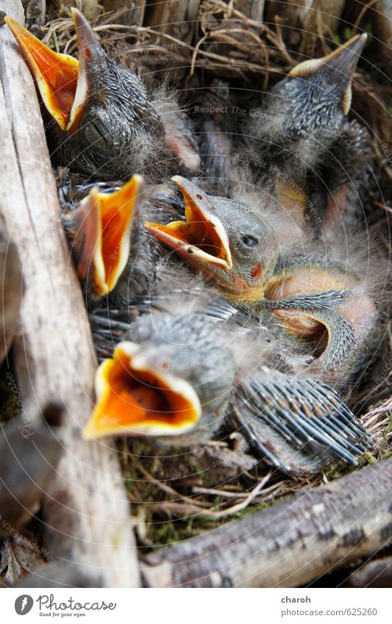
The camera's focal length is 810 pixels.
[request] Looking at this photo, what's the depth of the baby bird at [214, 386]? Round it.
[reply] Roughly 0.16 m.
